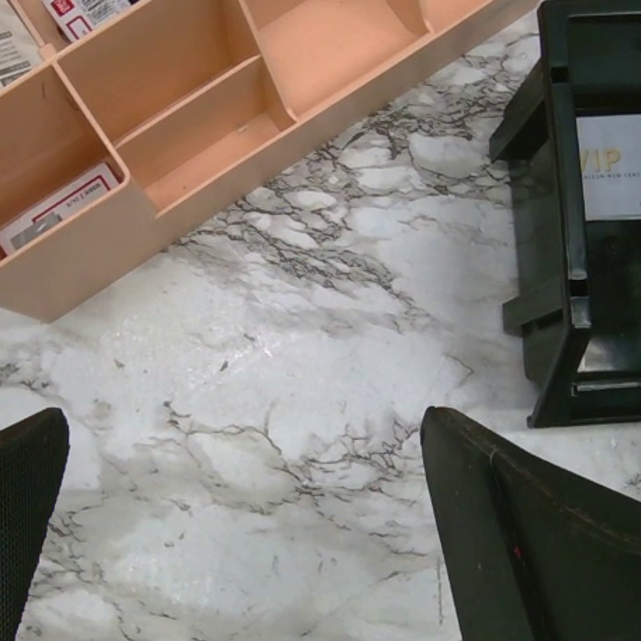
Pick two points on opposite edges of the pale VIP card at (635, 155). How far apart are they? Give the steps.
Physical size: about 5.7 cm
Edges: (634, 113), (638, 217)
Size in pixels = sqrt((638 - 634)^2 + (217 - 113)^2) = 104 px
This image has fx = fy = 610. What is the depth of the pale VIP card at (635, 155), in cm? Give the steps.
Depth = focal length * physical size / size in pixels = 610 * 5.7 / 104 = 33.4 cm
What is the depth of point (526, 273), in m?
0.315
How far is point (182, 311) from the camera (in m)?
0.323
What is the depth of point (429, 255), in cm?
32.2
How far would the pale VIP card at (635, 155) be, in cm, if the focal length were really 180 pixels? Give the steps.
Depth = focal length * physical size / size in pixels = 180 * 5.7 / 104 = 9.9 cm
